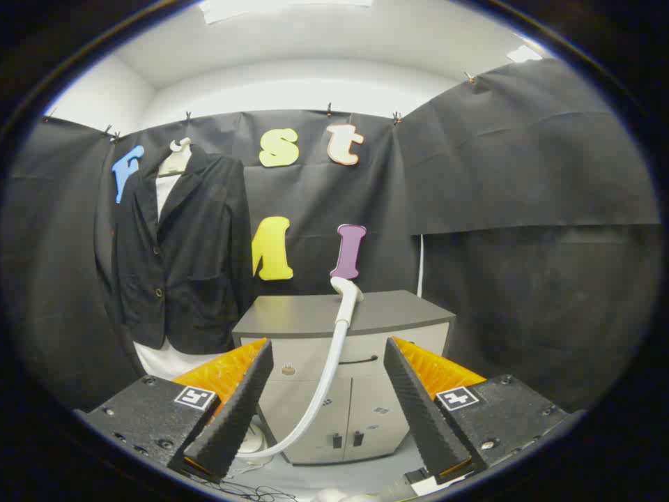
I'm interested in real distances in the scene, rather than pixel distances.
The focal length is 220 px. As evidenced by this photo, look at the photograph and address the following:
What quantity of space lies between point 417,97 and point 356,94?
39.4 cm

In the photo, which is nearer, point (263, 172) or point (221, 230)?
point (221, 230)

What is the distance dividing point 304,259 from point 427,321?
678 millimetres

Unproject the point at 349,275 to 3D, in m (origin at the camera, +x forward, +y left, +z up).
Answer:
(1.108, -0.074, -0.136)

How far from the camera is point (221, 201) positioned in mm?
507

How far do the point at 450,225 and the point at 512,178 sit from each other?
34.9cm

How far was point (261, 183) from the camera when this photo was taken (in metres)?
0.96

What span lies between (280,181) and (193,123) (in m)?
0.72

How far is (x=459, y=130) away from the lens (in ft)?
2.04

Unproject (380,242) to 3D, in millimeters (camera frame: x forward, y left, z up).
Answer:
(1107, -228, 50)

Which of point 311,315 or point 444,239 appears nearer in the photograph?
point 311,315

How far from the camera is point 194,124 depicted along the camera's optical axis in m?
0.86

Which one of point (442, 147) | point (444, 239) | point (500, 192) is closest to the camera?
point (500, 192)

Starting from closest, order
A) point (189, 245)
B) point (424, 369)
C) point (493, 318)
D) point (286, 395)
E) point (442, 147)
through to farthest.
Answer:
point (424, 369)
point (286, 395)
point (189, 245)
point (493, 318)
point (442, 147)

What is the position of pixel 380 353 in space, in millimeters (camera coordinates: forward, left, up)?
(448, -104, -262)

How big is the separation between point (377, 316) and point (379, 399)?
0.901ft

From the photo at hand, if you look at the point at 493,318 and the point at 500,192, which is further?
the point at 493,318

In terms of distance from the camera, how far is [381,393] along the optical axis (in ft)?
1.50

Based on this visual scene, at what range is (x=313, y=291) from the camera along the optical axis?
1044 millimetres

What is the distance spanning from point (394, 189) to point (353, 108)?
2.013 feet

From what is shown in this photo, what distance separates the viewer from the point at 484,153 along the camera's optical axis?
54.3cm

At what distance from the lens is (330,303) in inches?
25.32

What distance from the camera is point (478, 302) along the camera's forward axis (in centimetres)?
70.3
